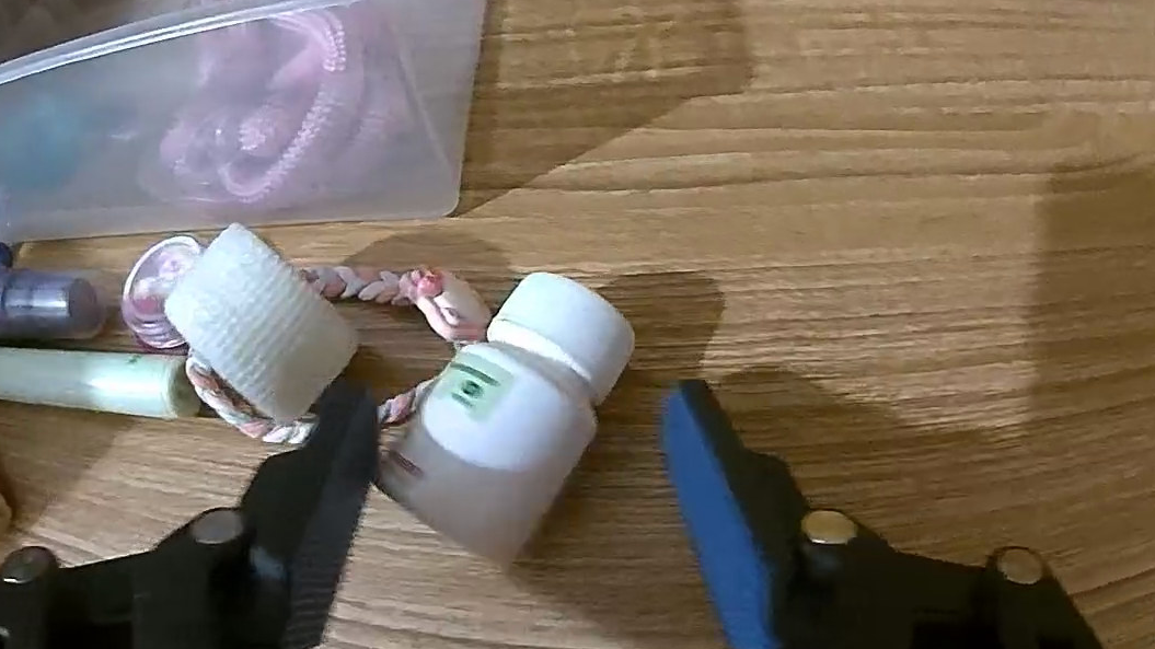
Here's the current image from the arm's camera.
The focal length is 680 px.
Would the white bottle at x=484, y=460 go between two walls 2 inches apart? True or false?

true

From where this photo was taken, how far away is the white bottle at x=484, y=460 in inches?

4.1 inches

